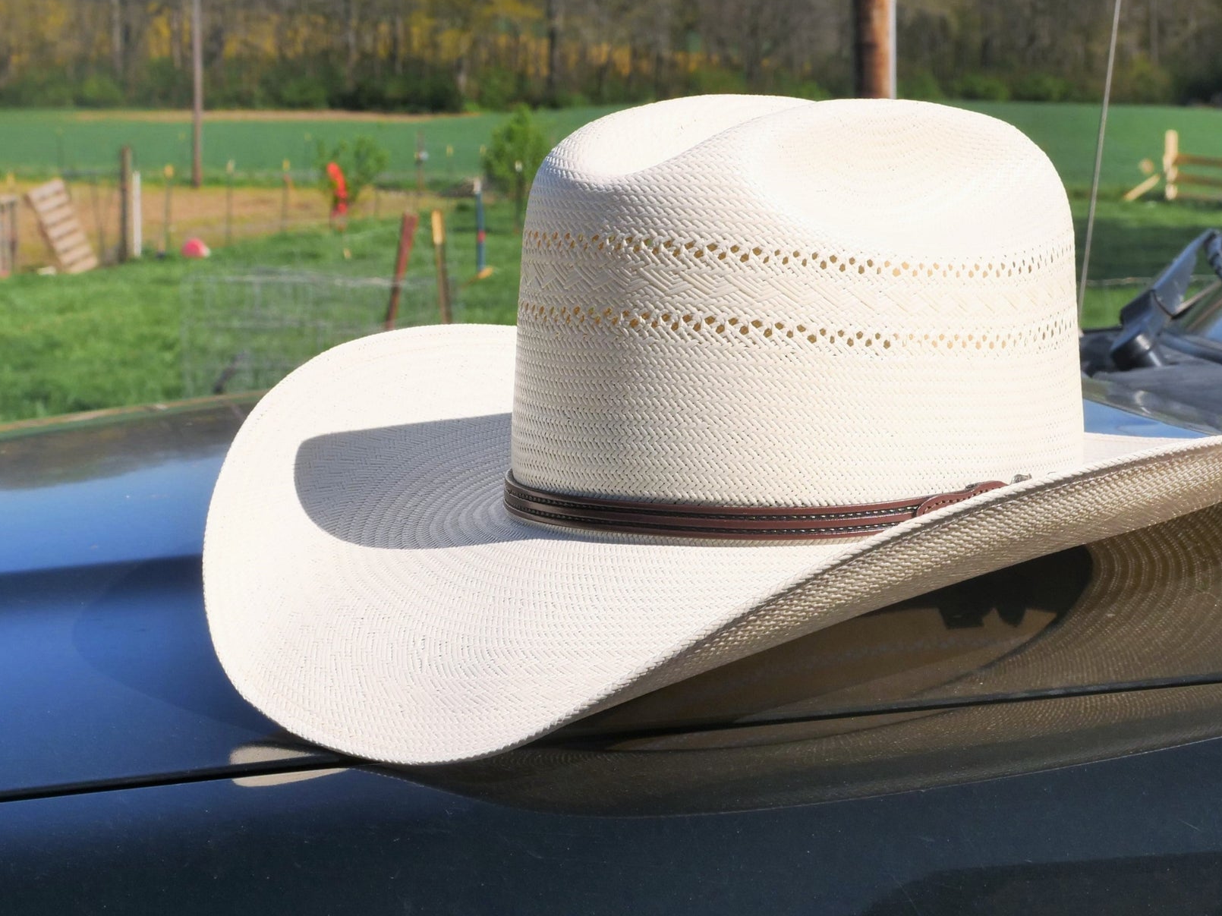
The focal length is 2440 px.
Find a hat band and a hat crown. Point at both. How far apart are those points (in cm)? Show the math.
Hat band: pixel (718, 517), depth ≈ 71.9 cm
Hat crown: pixel (794, 305), depth ≈ 70.9 cm
Difference in the image plane ≈ 6.6 cm
Depth difference = 71.9 - 70.9 = 1.0 cm
Straight-line distance = sqrt(difference in the image plane^2 + depth difference^2) = sqrt(6.6^2 + 1.0^2) = 6.7 cm
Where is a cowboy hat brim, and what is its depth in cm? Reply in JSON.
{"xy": [577, 616], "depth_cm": 68.5}
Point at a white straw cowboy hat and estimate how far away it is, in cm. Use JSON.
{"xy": [686, 432], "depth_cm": 72.3}
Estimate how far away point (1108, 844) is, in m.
0.601
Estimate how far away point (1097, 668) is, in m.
0.646
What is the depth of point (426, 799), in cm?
60.8
